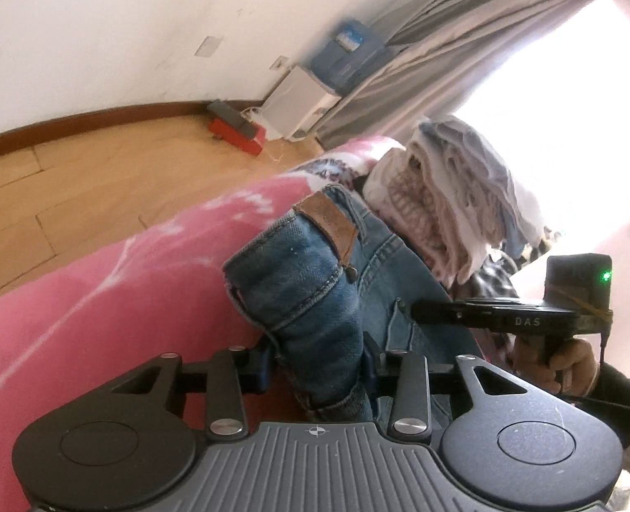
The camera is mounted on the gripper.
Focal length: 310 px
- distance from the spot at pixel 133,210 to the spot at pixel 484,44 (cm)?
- about 177.4 cm
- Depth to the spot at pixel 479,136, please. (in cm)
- about 31.7 cm
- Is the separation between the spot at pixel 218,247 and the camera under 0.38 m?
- yes
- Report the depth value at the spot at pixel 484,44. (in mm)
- about 1182 mm
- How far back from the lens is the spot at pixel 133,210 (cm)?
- about 73.1 cm
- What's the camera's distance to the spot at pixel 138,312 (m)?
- about 0.157 m
